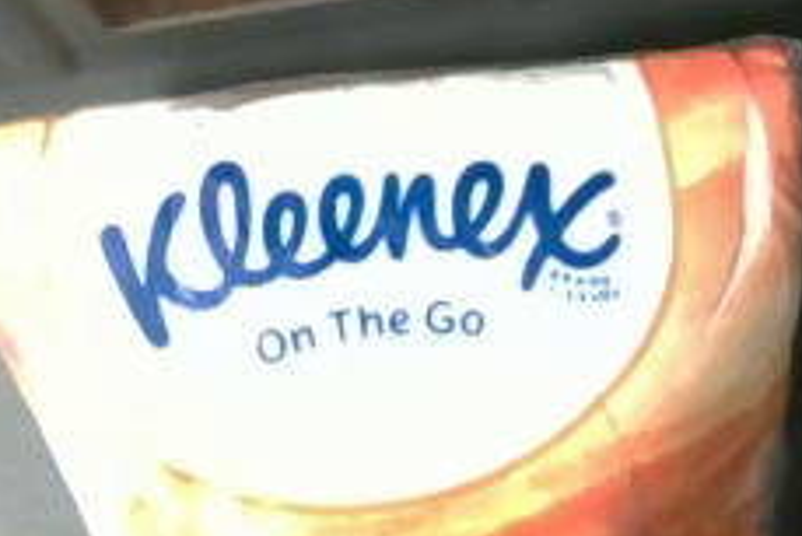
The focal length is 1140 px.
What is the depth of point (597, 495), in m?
0.065
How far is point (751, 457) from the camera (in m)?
0.069
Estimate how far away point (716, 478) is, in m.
0.067
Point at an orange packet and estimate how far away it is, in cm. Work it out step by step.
Pixel: (386, 306)
Edges: (85, 517), (776, 454)
Apparent size = √((776 − 85)² + (517 − 454)²) = 694 px
Physical size ≈ 4.2 cm
Depth = focal length × physical size ÷ apparent size = 1140 × 4.2 ÷ 694 = 6.9 cm
